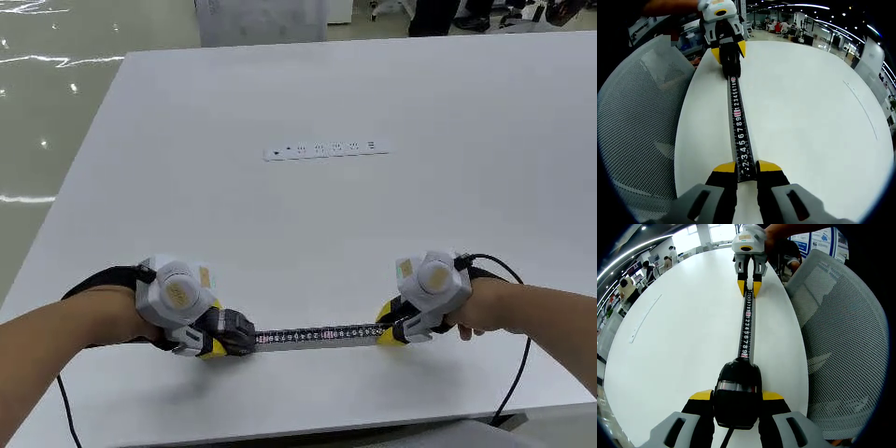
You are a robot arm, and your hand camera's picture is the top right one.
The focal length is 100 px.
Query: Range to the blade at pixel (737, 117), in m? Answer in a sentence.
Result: From where the picture was taken, the blade at pixel (737, 117) is about 0.155m away.
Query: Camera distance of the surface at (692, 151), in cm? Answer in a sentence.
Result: Relative to the camera, the surface at (692, 151) sits at a depth of 13.4cm.
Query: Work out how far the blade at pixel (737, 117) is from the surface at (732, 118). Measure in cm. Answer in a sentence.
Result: Taking depth into account, the blade at pixel (737, 117) and the surface at (732, 118) are 0.8cm apart.
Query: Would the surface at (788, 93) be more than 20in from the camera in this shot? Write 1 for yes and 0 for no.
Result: 0
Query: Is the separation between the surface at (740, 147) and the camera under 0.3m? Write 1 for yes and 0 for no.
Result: 1
